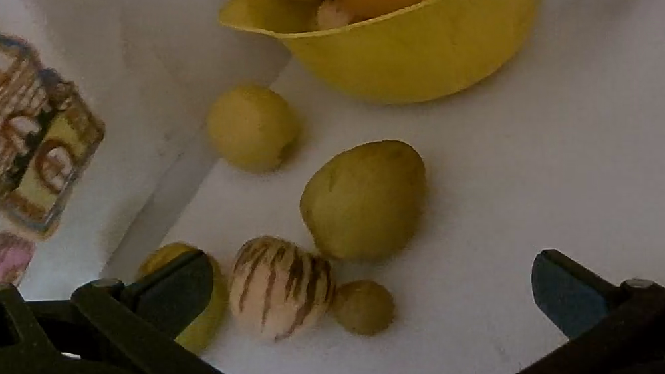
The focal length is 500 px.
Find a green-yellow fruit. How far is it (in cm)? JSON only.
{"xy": [364, 199], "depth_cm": 22.1}
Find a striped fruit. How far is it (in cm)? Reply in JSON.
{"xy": [278, 297], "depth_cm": 20.9}
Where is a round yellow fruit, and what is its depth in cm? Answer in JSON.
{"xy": [252, 129], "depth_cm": 29.1}
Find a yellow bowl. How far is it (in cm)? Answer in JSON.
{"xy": [433, 49], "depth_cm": 24.6}
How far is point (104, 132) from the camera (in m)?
0.266
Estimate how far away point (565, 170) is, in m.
0.240
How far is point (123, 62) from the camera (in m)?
0.271
